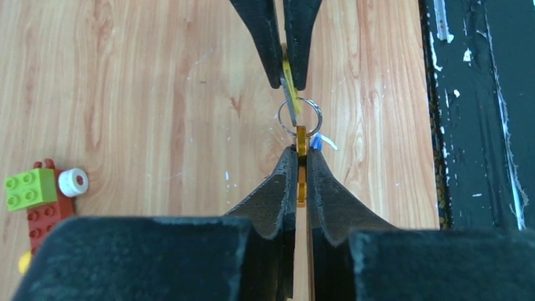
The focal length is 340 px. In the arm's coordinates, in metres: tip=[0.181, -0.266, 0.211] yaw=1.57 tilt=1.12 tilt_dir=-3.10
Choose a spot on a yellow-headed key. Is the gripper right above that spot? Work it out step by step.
Yellow-headed key: pixel (288, 90)
Where the gripper would land: (322, 177)
Gap right in the picture ~ -0.006 m
Gap up in the picture ~ 0.027 m
Picture right, in the arm's axes = (cos(yaw), sin(yaw)) = (cos(1.57), sin(1.57)) = (0.001, 1.000)
Picture up, in the arm's axes = (-sin(yaw), cos(yaw)) = (-1.000, 0.001)
Move = gap right * picture right + gap up * picture up = -0.006 * (0.001, 1.000) + 0.027 * (-1.000, 0.001) = (-0.027, -0.006) m
Goal = tip + move = (0.181, -0.266) + (-0.027, -0.006) = (0.154, -0.272) m
Distance to move = sqrt((-0.027)**2 + (-0.006)**2) = 0.028 m
Lined up (within 0.02 m)? 0.028 >= 0.02, so no
